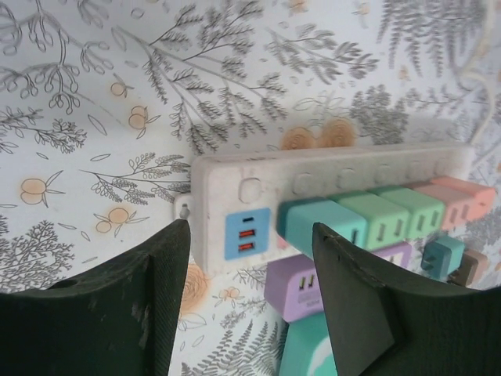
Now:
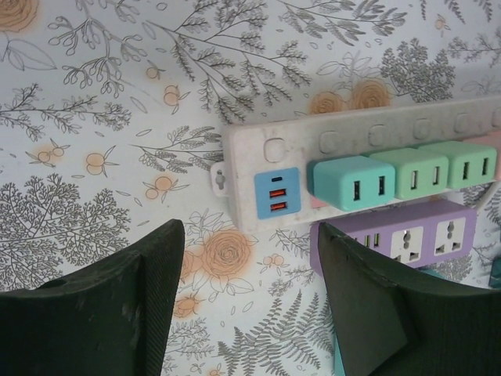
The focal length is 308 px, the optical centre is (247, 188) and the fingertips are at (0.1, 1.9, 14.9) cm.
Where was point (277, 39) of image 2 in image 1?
[260, 69]
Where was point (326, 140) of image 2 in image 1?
[300, 182]
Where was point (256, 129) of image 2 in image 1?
[234, 168]
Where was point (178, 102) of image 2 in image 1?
[146, 125]
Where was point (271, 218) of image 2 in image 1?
[237, 258]
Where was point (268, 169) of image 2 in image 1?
[240, 210]
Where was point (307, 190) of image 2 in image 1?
[275, 231]
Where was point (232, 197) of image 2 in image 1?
[199, 237]
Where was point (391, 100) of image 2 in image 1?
[355, 140]
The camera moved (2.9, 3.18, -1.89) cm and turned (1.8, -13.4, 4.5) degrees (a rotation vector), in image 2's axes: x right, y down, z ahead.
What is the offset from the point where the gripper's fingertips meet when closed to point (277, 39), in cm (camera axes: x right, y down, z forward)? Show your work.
Same point in image 1: (260, 69)
Lens distortion: small
Corrected for the turn = (260, 69) rotated by (-1.8, 13.4, -4.5) degrees = (324, 73)
Shift in x = 324 - 277 = 47 px
Pixels from centre = 324 - 247 = 77 px
Depth = (focal length * move right - pixels from centre * move ahead) / shift = (308 * 2.9 - 77 * (-1.89)) / 47 = (893.2 - (-145.53)) / 47 = 1038.73 / 47 = 22.1 cm
Right of the camera = (x - centre x) * depth / focal length = (277 - 247) * 22.1 / 308 = 2.2 cm
Down from the camera = (y - centre y) * depth / focal length = (39 - 188) * 22.1 / 308 = -10.7 cm
From the fingertips = (right, down, depth) - fingertips = (2.2, -10.7, 22.1) - (0.1, 1.9, 14.9) = (2.1, -12.6, 7.2) cm
Between the fingers? no
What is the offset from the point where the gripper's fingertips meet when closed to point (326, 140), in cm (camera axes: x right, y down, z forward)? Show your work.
Same point in image 1: (300, 182)
Lens distortion: small
Corrected for the turn = (300, 182) rotated by (-1.8, 13.4, -4.5) degrees = (378, 184)
Shift in x = 378 - 326 = 52 px
Pixels from centre = 378 - 247 = 131 px
Depth = (focal length * move right - pixels from centre * move ahead) / shift = (308 * 2.9 - 131 * (-1.89)) / 52 = (893.2 - (-247.59)) / 52 = 1140.79 / 52 = 21.9 cm
Right of the camera = (x - centre x) * depth / focal length = (326 - 247) * 21.9 / 308 = 5.6 cm
Down from the camera = (y - centre y) * depth / focal length = (140 - 188) * 21.9 / 308 = -3.4 cm
From the fingertips = (right, down, depth) - fingertips = (5.6, -3.4, 21.9) - (0.1, 1.9, 14.9) = (5.5, -5.3, 7.0) cm
Between the fingers? no
